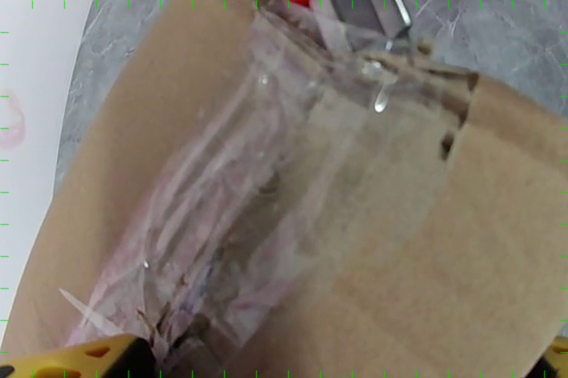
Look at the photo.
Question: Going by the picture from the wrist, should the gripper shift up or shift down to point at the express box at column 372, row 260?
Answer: up

